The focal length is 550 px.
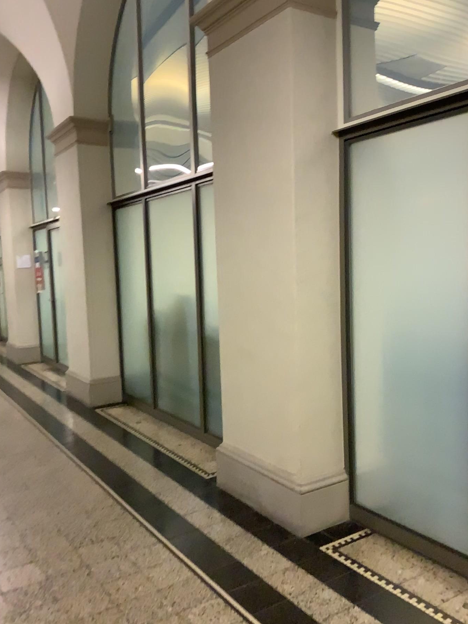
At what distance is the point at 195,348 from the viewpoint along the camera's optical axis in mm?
4645

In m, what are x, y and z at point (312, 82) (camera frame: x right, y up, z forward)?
(0.42, 1.23, 2.96)

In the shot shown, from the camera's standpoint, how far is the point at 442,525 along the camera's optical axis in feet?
8.79

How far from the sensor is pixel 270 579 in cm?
261

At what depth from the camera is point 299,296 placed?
3.00 metres

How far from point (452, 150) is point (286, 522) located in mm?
2101

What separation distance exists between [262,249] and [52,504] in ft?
6.80

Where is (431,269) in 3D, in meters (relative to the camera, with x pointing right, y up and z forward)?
(0.94, 0.20, 2.64)

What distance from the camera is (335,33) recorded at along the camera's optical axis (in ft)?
9.68

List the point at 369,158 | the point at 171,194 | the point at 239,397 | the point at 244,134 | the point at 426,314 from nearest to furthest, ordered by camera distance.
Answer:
the point at 426,314 → the point at 369,158 → the point at 244,134 → the point at 239,397 → the point at 171,194

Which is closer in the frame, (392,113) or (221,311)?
(392,113)

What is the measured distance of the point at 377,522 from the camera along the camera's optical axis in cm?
303

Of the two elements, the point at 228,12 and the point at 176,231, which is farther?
the point at 176,231

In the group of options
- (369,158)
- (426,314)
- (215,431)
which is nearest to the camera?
(426,314)

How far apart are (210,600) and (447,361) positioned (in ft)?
5.02

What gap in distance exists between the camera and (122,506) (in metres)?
3.44

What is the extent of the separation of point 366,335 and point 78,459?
2.53 m

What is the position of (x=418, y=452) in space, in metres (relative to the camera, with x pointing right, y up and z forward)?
(0.92, -0.70, 2.77)

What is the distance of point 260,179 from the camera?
3.13 meters

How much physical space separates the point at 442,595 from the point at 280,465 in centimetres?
104

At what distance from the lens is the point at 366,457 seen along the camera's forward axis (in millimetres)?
3075

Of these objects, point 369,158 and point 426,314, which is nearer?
point 426,314

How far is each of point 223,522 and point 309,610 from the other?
920 mm
